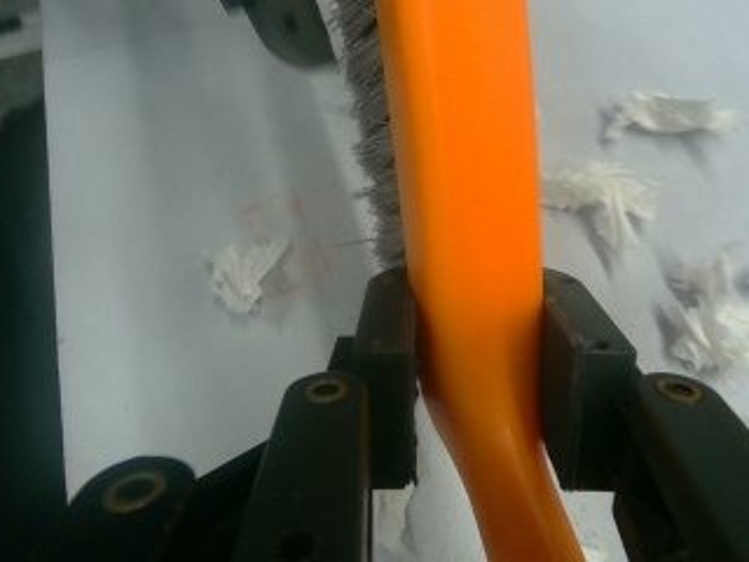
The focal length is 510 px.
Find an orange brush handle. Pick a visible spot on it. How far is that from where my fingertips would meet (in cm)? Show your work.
Where the fingertips would meet: at (464, 319), depth: about 11.2 cm
Orange brush handle: at (455, 43), depth: about 7.8 cm
Forward = object depth - fingertip depth = 7.8 - 11.2 = -3.4 cm
Right of the fingertips: about -0.4 cm
Down from the fingertips: about -4.5 cm
Total distance = sqrt(forward^2 + right^2 + down^2) = sqrt((-3.4)^2 + (-0.4)^2 + (-4.5)^2) = 5.7 cm
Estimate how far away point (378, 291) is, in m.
0.096
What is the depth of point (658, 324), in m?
0.201
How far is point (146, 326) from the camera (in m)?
0.207
